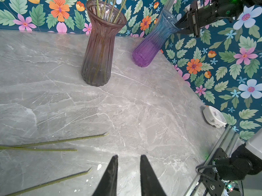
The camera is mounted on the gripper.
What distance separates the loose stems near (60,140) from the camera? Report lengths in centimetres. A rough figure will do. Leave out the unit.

28

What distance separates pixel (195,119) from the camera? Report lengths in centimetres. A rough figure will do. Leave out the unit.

54

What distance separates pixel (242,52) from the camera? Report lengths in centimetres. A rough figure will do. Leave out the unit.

52

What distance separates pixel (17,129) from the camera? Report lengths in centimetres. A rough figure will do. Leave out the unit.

26

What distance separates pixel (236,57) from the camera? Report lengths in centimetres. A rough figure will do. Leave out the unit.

54

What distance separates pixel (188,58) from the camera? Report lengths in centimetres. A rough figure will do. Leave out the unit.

71

